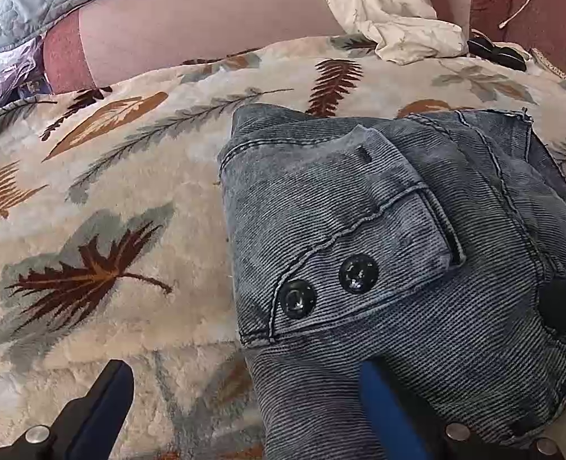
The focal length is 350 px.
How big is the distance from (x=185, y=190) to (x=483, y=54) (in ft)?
1.791

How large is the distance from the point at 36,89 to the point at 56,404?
61.3 centimetres

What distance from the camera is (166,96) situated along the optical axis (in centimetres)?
41.0

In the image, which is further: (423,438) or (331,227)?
(331,227)

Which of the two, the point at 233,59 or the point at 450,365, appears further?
the point at 233,59

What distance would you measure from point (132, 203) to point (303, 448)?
0.218 meters

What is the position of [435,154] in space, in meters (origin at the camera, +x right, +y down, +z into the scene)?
(0.064, -0.033, 0.132)

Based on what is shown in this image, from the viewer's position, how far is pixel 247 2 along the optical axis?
48.5 centimetres

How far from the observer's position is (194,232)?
216mm

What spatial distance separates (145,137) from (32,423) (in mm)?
288

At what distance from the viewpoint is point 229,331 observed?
6.18 inches

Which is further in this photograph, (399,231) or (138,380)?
(138,380)

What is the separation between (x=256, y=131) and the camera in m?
0.195

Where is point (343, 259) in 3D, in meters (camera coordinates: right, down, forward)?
(0.021, 0.010, 0.117)

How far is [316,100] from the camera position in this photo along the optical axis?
1.146 feet

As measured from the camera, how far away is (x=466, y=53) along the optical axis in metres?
0.474

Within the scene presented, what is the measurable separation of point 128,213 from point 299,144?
141mm

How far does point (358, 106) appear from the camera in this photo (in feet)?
1.098

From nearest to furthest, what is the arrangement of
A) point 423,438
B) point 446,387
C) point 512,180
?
point 423,438
point 446,387
point 512,180

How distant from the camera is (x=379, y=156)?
131 mm

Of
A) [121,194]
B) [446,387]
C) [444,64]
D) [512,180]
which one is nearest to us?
[446,387]

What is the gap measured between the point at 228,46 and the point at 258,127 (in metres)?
0.395

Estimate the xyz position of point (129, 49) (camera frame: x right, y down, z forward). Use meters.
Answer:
(-0.241, -0.309, 0.476)
